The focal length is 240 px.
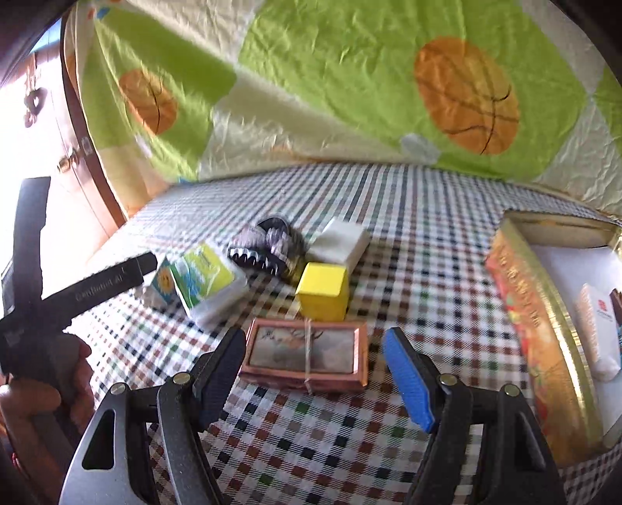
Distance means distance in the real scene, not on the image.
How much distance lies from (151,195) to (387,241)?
58.2 cm

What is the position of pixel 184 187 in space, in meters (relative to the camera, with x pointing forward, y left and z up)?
(0.422, 0.265, 0.166)

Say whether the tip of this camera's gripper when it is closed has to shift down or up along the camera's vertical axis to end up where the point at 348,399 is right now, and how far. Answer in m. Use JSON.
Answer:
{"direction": "down", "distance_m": 0.039}

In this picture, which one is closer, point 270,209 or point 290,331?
point 290,331

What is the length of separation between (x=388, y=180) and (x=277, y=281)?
214mm

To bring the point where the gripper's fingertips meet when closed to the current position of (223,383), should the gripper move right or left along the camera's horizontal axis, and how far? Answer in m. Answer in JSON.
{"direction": "left", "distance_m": 0.037}

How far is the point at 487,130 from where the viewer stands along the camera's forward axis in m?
0.21

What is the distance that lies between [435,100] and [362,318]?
277mm

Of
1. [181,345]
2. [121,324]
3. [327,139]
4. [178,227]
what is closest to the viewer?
[181,345]

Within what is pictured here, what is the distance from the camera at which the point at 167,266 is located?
7.81 inches

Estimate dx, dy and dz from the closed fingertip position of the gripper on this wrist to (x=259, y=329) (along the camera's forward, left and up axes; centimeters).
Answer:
(1.4, 3.5, -0.3)

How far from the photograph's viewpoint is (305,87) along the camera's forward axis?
0.26 m

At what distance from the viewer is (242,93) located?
0.935 feet

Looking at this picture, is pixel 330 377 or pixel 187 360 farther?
pixel 187 360

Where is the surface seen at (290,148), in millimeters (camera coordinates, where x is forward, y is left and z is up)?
(344, 36, 188)

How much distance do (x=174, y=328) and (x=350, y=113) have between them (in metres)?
0.33

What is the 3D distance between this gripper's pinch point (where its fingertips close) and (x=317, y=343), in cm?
0.8

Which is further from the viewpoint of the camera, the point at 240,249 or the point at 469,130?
the point at 469,130

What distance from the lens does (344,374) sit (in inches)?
4.59

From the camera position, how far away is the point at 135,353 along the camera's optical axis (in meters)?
0.16

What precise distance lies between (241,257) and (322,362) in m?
0.11

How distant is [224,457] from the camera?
0.323 ft

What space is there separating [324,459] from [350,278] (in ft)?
0.43

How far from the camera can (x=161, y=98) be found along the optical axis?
27.8 cm

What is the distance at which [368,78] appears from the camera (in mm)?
224

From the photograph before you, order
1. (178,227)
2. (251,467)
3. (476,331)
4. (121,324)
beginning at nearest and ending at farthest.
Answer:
(251,467), (476,331), (121,324), (178,227)

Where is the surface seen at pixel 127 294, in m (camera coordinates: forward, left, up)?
(0.213, 0.214, -0.031)
